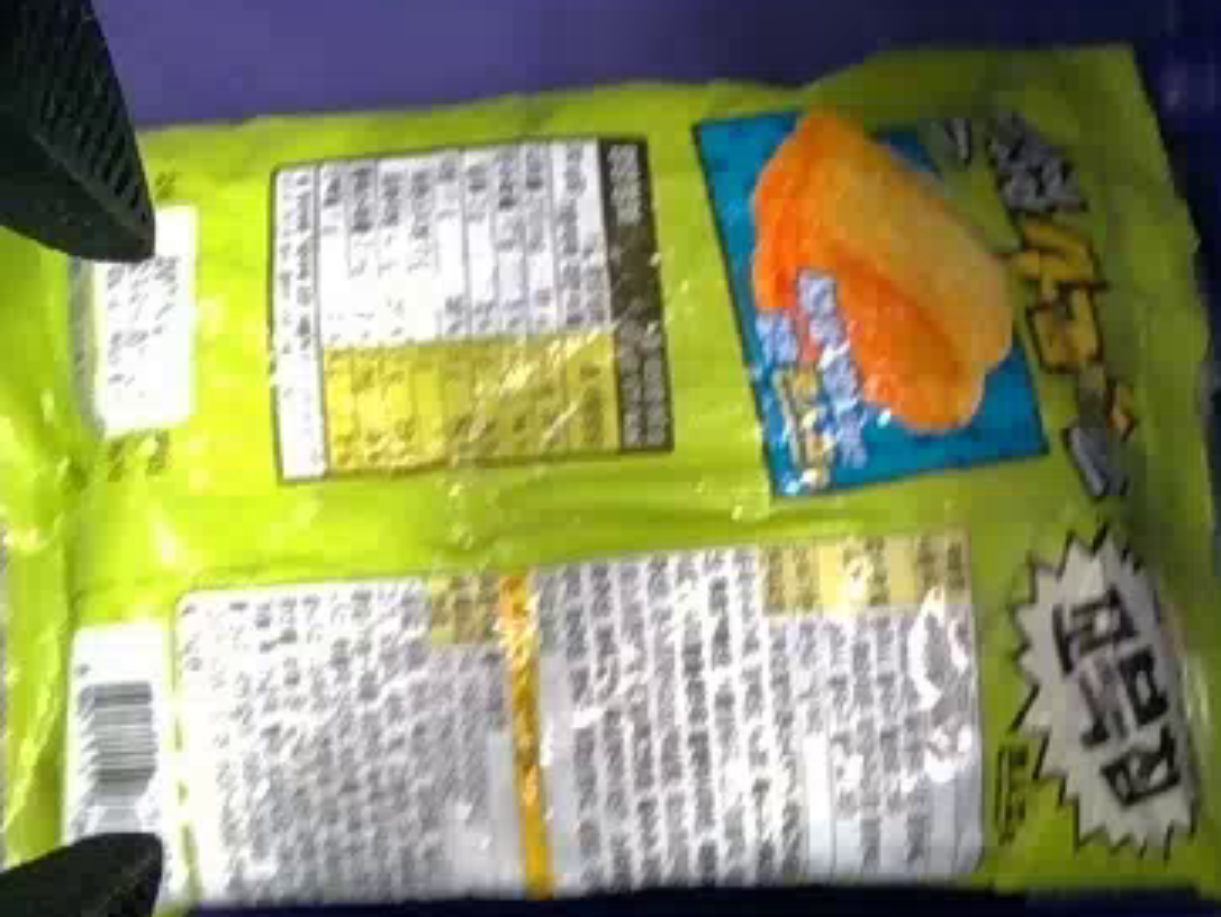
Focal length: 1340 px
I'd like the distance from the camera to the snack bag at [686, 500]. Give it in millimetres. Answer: It's 218 mm away.
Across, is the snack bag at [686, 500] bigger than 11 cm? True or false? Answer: True.
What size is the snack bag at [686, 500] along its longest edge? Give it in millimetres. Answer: 223 mm end to end.
